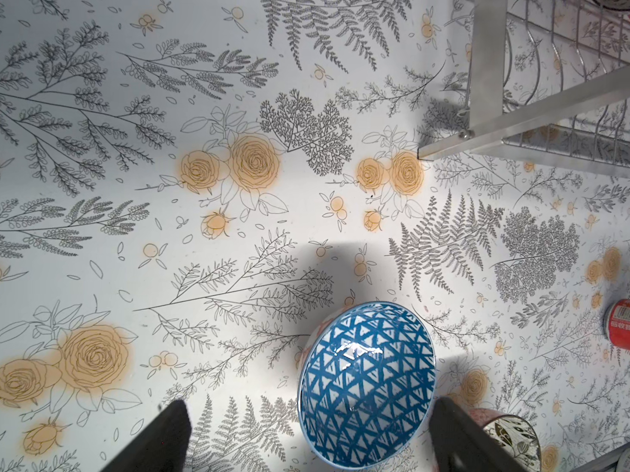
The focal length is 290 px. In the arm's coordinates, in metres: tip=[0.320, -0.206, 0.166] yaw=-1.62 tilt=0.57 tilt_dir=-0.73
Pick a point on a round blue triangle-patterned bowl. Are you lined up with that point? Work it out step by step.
Round blue triangle-patterned bowl: at (367, 375)
Going straight down, the gripper lands at: (238, 309)
Gap right in the picture ~ 0.112 m
Gap up in the picture ~ -0.063 m
Picture right, in the arm's axes = (cos(yaw), sin(yaw)) = (cos(-1.62), sin(-1.62)) = (-0.049, -0.999)
Picture up, in the arm's axes = (-sin(yaw), cos(yaw)) = (0.999, -0.049)
Move = gap right * picture right + gap up * picture up = 0.112 * (-0.049, -0.999) + (-0.063) * (0.999, -0.049) = (-0.068, -0.109) m
New position = tip + move = (0.320, -0.206) + (-0.068, -0.109) = (0.252, -0.315) m
Distance to move = sqrt((-0.068)**2 + (-0.109)**2) = 0.128 m
Lined up (within 0.02 m)? 0.128 >= 0.02, so no
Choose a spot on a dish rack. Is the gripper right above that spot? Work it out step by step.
Dish rack: at (582, 105)
Going straight down, the gripper lands at: (238, 309)
Gap right in the picture ~ 0.174 m
Gap up in the picture ~ 0.124 m
Picture right, in the arm's axes = (cos(yaw), sin(yaw)) = (cos(-1.62), sin(-1.62)) = (-0.049, -0.999)
Picture up, in the arm's axes = (-sin(yaw), cos(yaw)) = (0.999, -0.049)
Move = gap right * picture right + gap up * picture up = 0.174 * (-0.049, -0.999) + 0.124 * (0.999, -0.049) = (0.115, -0.180) m
New position = tip + move = (0.320, -0.206) + (0.115, -0.180) = (0.435, -0.386) m
Distance to move = sqrt(0.115**2 + (-0.180)**2) = 0.214 m
Lined up (within 0.02 m)? 0.214 >= 0.02, so no
